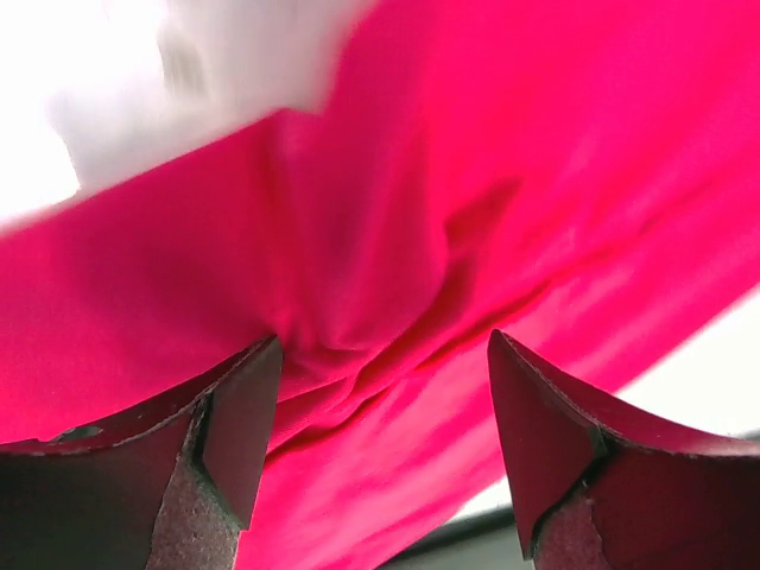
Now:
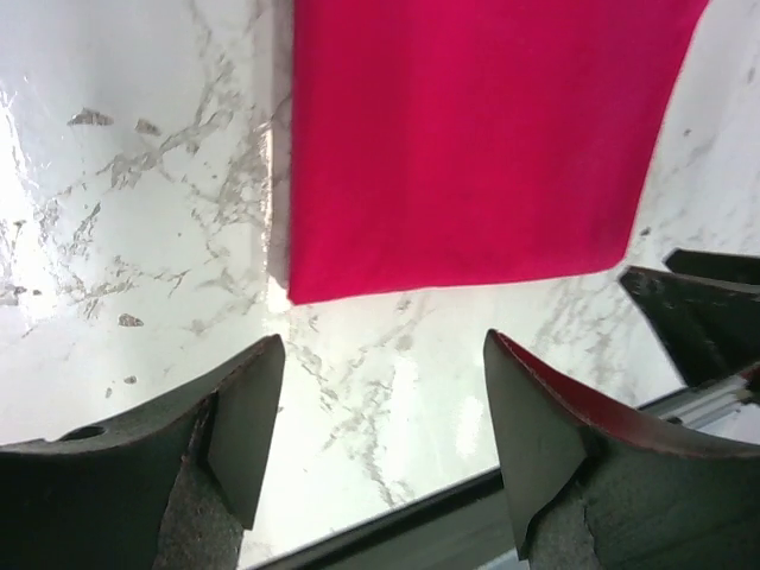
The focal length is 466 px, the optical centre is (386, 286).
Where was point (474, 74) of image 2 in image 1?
out of view
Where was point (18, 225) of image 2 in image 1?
out of view
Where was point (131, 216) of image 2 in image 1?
out of view
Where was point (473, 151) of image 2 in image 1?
out of view
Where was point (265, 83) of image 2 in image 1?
out of view
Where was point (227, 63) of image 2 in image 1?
out of view
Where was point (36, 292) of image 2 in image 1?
out of view
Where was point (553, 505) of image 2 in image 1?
on the gripper
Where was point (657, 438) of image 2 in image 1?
on the gripper
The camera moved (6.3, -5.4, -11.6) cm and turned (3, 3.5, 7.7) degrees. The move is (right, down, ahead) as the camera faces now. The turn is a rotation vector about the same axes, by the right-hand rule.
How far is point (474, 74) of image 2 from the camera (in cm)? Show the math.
Same point in image 1: out of view, so can't triangulate
Depth by eye ~ 25.1 cm
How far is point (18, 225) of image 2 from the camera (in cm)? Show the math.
Same point in image 1: out of view, so can't triangulate
Depth by eye ~ 18.4 cm
